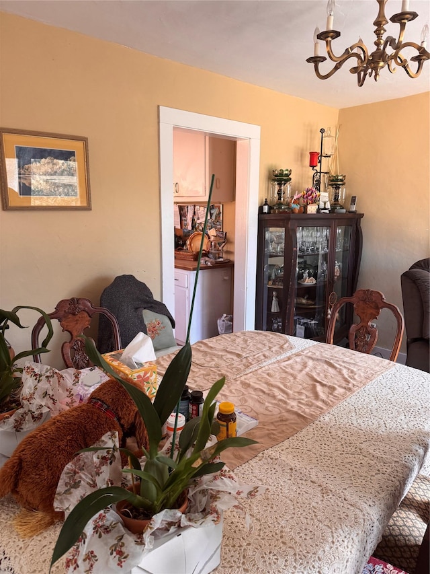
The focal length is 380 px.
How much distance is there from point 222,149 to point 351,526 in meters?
3.19

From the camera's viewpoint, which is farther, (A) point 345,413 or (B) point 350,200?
(B) point 350,200

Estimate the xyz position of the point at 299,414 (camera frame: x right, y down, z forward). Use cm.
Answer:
(26, 39, 118)

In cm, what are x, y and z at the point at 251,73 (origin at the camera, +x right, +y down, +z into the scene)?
(26, -148, 266)

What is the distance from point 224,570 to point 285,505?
0.67 ft

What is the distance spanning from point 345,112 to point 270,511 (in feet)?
12.2

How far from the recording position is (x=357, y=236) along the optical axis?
3629mm

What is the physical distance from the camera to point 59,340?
2.21 metres

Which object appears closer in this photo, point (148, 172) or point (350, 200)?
point (148, 172)

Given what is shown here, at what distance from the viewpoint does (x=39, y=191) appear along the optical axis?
6.69ft

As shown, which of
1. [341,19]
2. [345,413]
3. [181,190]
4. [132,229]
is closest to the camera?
[345,413]

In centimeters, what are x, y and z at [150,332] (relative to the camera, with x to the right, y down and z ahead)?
(-40, 28, 234)

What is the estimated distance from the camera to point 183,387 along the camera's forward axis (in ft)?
2.04

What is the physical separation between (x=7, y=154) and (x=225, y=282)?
2228 mm

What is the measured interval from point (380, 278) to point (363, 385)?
2498 millimetres

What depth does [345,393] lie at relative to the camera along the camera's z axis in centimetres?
133

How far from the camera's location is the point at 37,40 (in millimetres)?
1941

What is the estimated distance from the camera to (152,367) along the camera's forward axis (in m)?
1.12

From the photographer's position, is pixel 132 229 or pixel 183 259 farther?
pixel 183 259

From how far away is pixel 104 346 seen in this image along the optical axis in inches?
86.6

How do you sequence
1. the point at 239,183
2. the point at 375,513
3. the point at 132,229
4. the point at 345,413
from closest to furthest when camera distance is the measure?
the point at 375,513, the point at 345,413, the point at 132,229, the point at 239,183

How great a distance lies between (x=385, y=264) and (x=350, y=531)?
3.20 metres

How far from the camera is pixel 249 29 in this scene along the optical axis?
1984mm
